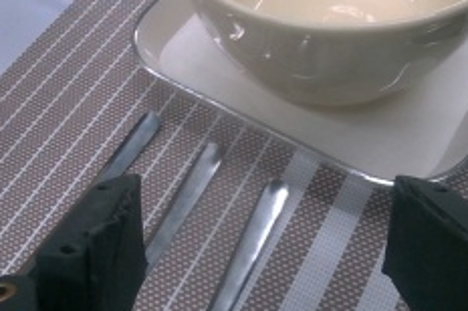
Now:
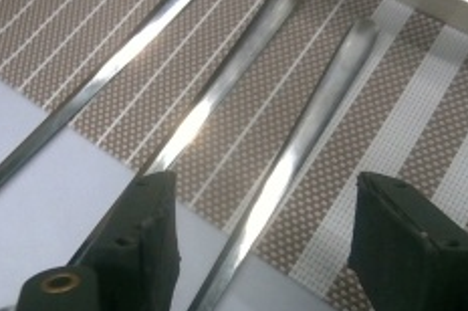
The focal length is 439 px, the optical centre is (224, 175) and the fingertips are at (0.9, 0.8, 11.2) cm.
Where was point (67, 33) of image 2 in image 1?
[22, 202]
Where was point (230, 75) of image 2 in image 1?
[164, 236]
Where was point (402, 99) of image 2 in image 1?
[311, 253]
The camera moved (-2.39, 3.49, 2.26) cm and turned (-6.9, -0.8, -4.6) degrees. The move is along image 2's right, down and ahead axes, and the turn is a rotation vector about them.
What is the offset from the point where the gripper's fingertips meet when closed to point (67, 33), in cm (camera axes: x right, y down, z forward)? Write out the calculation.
In image 1: (22, 202)
Lens distortion: small
Without the rotation = (22, 202) rotated by (6.9, 0.8, 4.6) degrees = (30, 133)
Disparity in y = 133 - 33 = 100 px
Pixels from centre = 133 - 175 = -42 px
Depth = (focal length × move down - pixels from centre × move ahead) / disparity = (439 × 3.49 - (-42) × 2.26) / 100 = (1532.11 - (-94.92)) / 100 = 1627.03 / 100 = 16.3 cm
Right of the camera = (x - centre x) × depth / focal length = (67 - 224) × 16.3 / 439 = -5.8 cm
Down from the camera = (y - centre y) × depth / focal length = (33 - 175) × 16.3 / 439 = -5.3 cm
Offset = (right, down, depth) - fingertips = (-5.8, -5.3, 16.3) - (0.9, 0.8, 11.2) = (-6.7, -6.1, 5.1) cm
If I closed now, would that point be between the fingertips? no
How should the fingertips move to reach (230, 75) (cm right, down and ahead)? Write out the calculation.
In image 1: (164, 236)
Lens distortion: small
Without the rotation = (164, 236) rotated by (6.9, 0.8, 4.6) degrees = (168, 178)
Disparity in y = 178 - 75 = 103 px
Pixels from centre = 178 - 175 = 3 px
Depth = (focal length × move down - pixels from centre × move ahead) / disparity = (439 × 3.49 - 3 × 2.26) / 103 = (1532.11 - 6.78) / 103 = 1525.33 / 103 = 14.8 cm
Right of the camera = (x - centre x) × depth / focal length = (230 - 224) × 14.8 / 439 = 0.2 cm
Down from the camera = (y - centre y) × depth / focal length = (75 - 175) × 14.8 / 439 = -3.4 cm
Offset = (right, down, depth) - fingertips = (0.2, -3.4, 14.8) - (0.9, 0.8, 11.2) = (-0.7, -4.2, 3.6) cm
If I closed now, would that point be between the fingertips? no
